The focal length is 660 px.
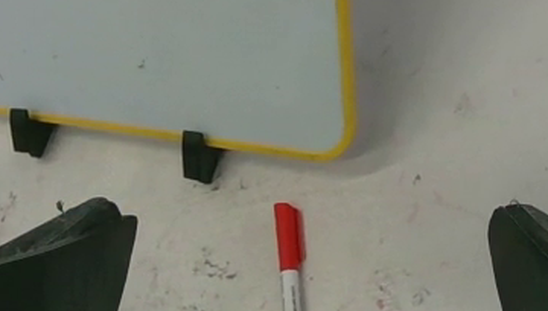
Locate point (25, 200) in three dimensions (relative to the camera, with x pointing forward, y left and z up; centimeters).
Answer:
(48.4, 17.5, -3.1)

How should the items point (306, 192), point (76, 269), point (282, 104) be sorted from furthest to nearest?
point (306, 192), point (282, 104), point (76, 269)

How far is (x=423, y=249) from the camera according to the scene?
36.7 cm

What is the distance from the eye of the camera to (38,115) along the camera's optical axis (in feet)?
1.560

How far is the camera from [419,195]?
380mm

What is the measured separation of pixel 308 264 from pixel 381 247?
4.4 centimetres

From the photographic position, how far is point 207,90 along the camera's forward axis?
0.396m

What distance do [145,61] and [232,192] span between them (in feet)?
0.320

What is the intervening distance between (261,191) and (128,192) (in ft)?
0.315

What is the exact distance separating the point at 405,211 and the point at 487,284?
0.202 feet

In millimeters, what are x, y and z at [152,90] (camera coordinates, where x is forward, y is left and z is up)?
(416, 74, 41)

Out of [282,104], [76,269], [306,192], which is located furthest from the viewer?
[306,192]

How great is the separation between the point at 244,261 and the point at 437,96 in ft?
0.507

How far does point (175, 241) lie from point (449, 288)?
6.81 inches

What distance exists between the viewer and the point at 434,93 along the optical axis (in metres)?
0.402

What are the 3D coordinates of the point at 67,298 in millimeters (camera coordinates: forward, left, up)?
(114, 34, -24)

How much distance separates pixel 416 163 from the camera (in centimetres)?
38.9

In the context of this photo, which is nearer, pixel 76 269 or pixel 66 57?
pixel 76 269

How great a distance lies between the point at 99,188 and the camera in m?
0.465

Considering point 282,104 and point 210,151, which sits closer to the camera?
point 282,104

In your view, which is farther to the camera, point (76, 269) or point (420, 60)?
point (420, 60)

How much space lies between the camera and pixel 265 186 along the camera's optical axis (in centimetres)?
41.9

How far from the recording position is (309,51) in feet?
1.158
